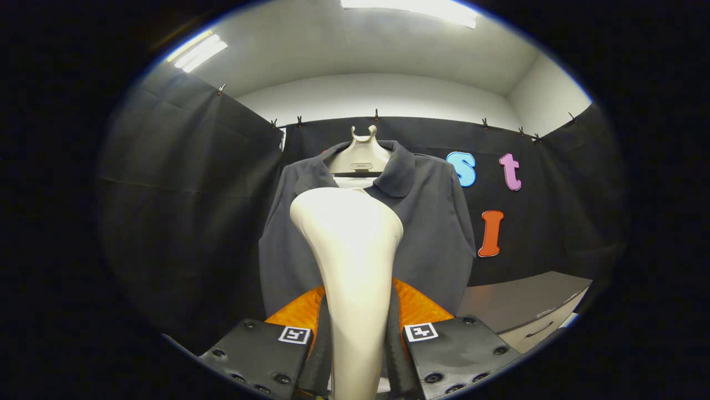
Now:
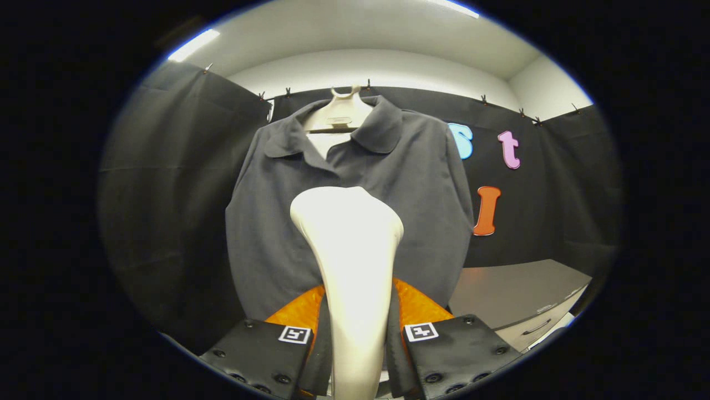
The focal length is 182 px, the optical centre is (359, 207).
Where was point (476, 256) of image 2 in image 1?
[481, 276]
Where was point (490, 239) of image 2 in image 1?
[494, 259]
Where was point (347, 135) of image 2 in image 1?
[369, 181]
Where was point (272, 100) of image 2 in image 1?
[283, 128]
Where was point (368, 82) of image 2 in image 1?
[376, 112]
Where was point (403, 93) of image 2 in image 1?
[409, 122]
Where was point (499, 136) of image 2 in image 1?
[500, 160]
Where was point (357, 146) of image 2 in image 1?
[379, 191]
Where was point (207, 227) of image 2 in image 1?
[224, 251]
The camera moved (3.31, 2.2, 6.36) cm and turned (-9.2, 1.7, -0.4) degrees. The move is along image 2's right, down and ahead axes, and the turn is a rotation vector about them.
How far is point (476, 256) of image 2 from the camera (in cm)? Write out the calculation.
In image 1: (481, 276)
Lens distortion: too large to triangulate
Depth ≈ 100.0 cm
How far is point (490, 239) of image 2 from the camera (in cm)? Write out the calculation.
In image 1: (494, 259)
Lens distortion: too large to triangulate
Depth ≈ 97.8 cm
